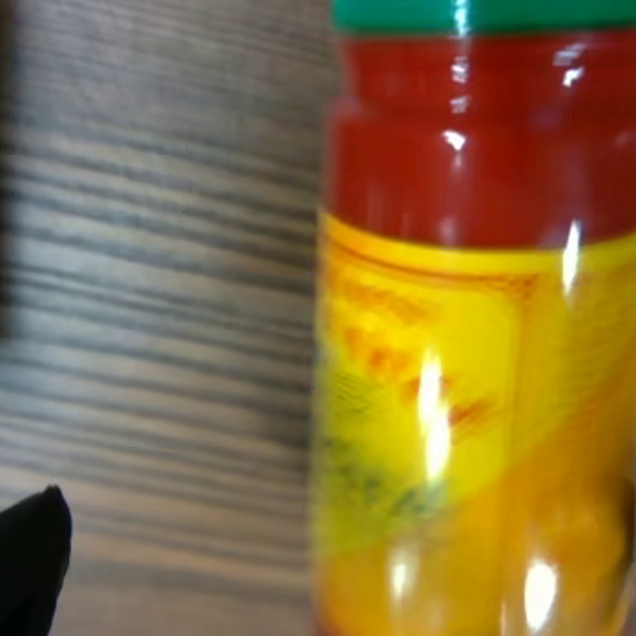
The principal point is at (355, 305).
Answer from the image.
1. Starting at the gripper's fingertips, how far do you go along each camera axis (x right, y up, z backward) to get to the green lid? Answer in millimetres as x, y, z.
(4, 78, 10)
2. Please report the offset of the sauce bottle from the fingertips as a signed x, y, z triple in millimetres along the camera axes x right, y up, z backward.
(20, 45, 12)
